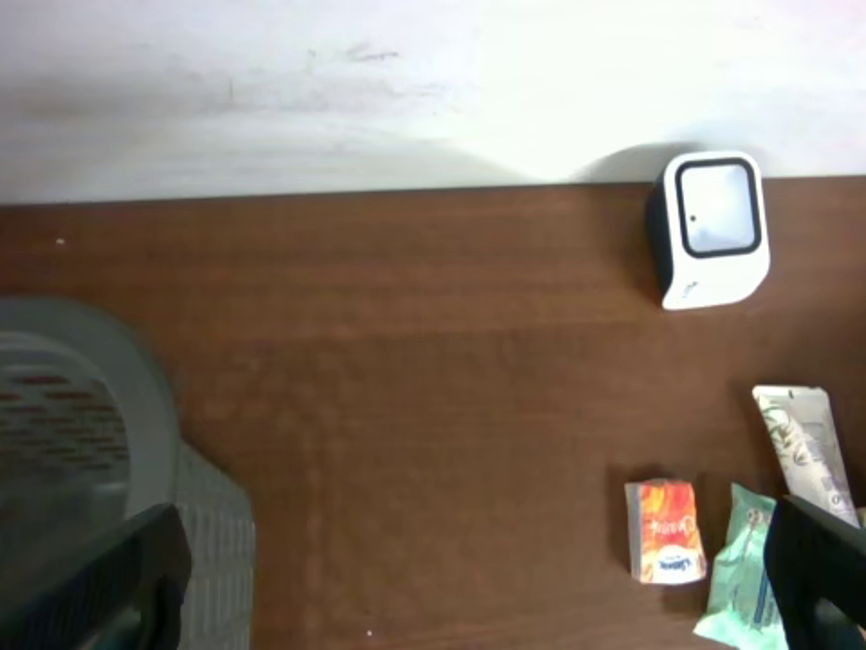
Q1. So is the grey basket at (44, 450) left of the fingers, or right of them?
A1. Left

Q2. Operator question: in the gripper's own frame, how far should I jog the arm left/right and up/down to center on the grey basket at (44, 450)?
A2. 28.9 cm left, then 17.2 cm down

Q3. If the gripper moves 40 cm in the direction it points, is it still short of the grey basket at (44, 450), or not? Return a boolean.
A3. False

